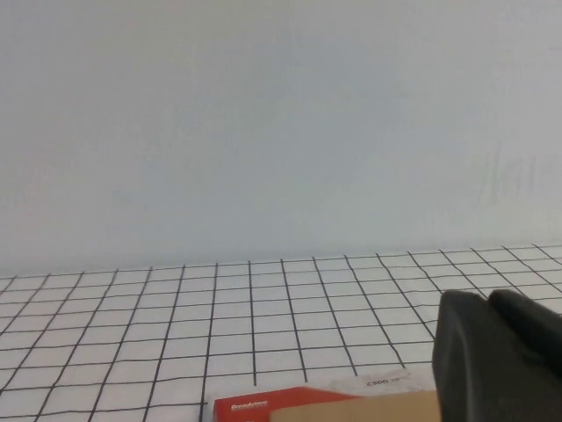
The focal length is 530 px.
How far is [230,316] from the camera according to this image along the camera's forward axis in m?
0.63

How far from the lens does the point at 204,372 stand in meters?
0.52

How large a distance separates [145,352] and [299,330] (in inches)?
6.60

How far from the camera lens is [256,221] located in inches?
30.36

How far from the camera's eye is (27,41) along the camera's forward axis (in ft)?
2.19

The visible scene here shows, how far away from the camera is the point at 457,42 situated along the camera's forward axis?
2.300ft

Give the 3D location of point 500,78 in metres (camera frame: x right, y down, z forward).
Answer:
(0.303, -0.188, 0.722)

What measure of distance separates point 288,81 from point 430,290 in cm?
32.8

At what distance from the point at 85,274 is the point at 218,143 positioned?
273mm

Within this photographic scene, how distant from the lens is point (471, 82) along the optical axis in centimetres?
72.1

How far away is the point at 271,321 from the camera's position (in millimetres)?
615

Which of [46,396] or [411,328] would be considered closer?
[46,396]

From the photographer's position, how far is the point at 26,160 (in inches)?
28.42

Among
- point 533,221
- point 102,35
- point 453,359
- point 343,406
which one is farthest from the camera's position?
point 533,221

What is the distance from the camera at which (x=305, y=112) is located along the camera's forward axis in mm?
719

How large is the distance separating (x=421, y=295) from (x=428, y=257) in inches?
5.22

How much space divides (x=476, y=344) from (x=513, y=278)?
67.8 cm

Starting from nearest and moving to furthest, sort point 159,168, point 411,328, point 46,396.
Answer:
point 46,396
point 411,328
point 159,168

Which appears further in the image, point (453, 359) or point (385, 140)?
point (385, 140)

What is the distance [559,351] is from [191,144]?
0.67 m

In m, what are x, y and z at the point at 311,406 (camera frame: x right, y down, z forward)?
(0.028, 0.146, 0.415)

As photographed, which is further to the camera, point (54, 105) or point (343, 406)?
point (54, 105)

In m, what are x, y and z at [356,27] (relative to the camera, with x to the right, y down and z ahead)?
(0.104, -0.244, 0.686)
